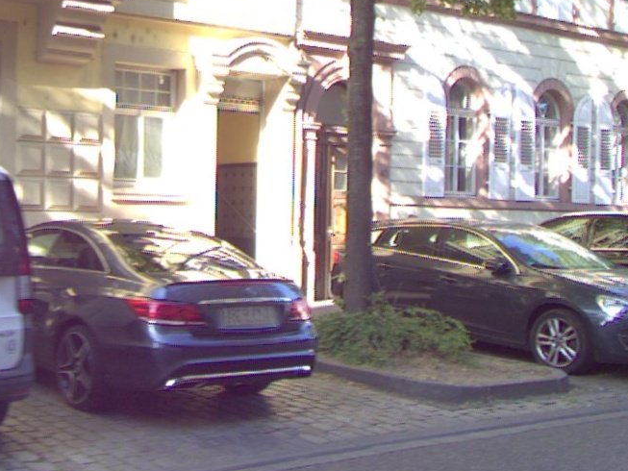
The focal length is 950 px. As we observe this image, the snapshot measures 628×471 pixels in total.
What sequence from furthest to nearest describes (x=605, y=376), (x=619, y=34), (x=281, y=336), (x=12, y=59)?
(x=619, y=34) > (x=12, y=59) > (x=605, y=376) > (x=281, y=336)

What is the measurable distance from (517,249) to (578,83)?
1006cm

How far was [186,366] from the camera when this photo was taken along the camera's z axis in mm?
6540

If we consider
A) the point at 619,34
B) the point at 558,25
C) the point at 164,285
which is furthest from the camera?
the point at 619,34

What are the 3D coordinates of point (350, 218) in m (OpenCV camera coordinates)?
(0.33, -0.17, 10.11)

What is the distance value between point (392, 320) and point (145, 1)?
6.53m

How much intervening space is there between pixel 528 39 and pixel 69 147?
10847 mm

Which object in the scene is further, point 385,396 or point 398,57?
point 398,57

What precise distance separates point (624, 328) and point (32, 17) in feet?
26.6

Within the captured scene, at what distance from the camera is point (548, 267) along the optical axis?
1055 cm

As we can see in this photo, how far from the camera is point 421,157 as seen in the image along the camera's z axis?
18284mm

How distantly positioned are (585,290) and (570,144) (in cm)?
1162

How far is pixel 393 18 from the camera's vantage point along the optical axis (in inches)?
698

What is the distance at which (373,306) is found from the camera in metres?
10.2

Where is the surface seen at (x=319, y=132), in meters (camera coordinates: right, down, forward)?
(0.04, -1.71, 16.78)

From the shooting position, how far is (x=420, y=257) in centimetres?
1177

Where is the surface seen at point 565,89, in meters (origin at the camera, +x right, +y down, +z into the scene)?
(4.97, -2.92, 21.33)

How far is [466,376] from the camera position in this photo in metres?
9.04

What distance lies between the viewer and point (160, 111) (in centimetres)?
1461

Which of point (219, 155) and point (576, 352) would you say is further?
point (219, 155)

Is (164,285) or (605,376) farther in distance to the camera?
(605,376)

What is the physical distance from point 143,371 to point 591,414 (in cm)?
374

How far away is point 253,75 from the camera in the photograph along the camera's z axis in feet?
51.8
